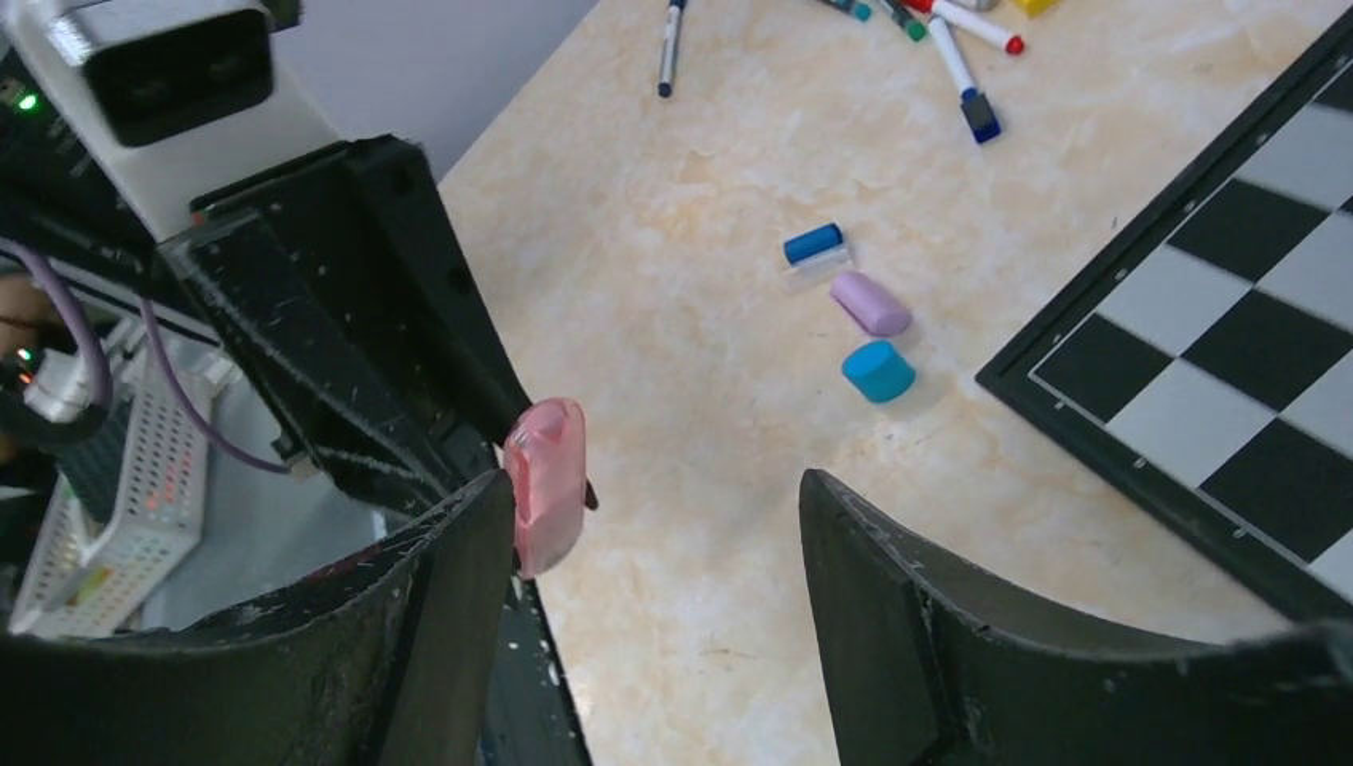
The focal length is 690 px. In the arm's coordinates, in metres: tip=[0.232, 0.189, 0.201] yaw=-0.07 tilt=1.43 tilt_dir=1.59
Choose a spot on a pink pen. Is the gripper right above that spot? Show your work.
Pink pen: at (548, 439)
Going straight down, the gripper lands at: (927, 632)
Offset right in the image ≈ -0.023 m
Offset up in the image ≈ 0.012 m
Image right, in the arm's axes = (cos(yaw), sin(yaw)) = (cos(-0.07), sin(-0.07)) = (0.998, -0.070)
Image up, in the arm's axes = (-sin(yaw), cos(yaw)) = (0.070, 0.998)
Move = offset right × image right + offset up × image up = -0.023 × (0.998, -0.070) + 0.012 × (0.070, 0.998) = (-0.022, 0.014) m
Goal = tip + move = (0.232, 0.189) + (-0.022, 0.014) = (0.210, 0.203) m
Length of the move = √((-0.022)² + 0.014²) = 0.026 m
Lined up (within 0.02 m)? 0.026 ≥ 0.02, so no
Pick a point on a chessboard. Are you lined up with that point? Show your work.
Chessboard: at (1176, 367)
Going straight down, the gripper lands at: (927, 632)
Offset right in the image ≈ 0.114 m
Offset up in the image ≈ 0.076 m
Image right, in the arm's axes = (cos(yaw), sin(yaw)) = (cos(-0.07), sin(-0.07)) = (0.998, -0.070)
Image up, in the arm's axes = (-sin(yaw), cos(yaw)) = (0.070, 0.998)
Move = offset right × image right + offset up × image up = 0.114 × (0.998, -0.070) + 0.076 × (0.070, 0.998) = (0.119, 0.068) m
Goal = tip + move = (0.232, 0.189) + (0.119, 0.068) = (0.351, 0.257) m
Length of the move = √(0.119² + 0.068²) = 0.137 m
Lined up (within 0.02 m)? 0.137 ≥ 0.02, so no
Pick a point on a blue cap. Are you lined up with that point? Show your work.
Blue cap: at (876, 367)
Going straight down, the gripper lands at: (927, 632)
Offset right in the image ≈ 0.007 m (measured parallel to the ground, though from here the point appears left of the landing spot)
Offset up in the image ≈ 0.111 m
Image right, in the arm's axes = (cos(yaw), sin(yaw)) = (cos(-0.07), sin(-0.07)) = (0.998, -0.070)
Image up, in the arm's axes = (-sin(yaw), cos(yaw)) = (0.070, 0.998)
Move = offset right × image right + offset up × image up = 0.007 × (0.998, -0.070) + 0.111 × (0.070, 0.998) = (0.015, 0.110) m
Goal = tip + move = (0.232, 0.189) + (0.015, 0.110) = (0.247, 0.299) m
Length of the move = √(0.015² + 0.110²) = 0.111 m
Lined up (within 0.02 m)? 0.111 ≥ 0.02, so no
